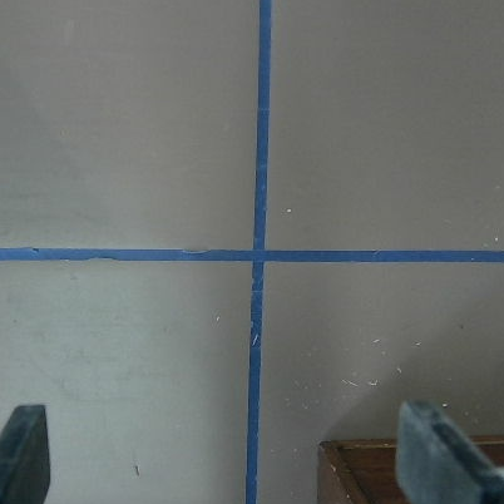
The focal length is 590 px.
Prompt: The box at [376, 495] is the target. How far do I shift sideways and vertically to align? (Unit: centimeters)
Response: 12.7 cm right, 18.2 cm down.

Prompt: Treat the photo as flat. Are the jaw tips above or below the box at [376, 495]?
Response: Above.

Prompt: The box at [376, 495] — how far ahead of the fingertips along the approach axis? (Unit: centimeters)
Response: 24.1 cm.

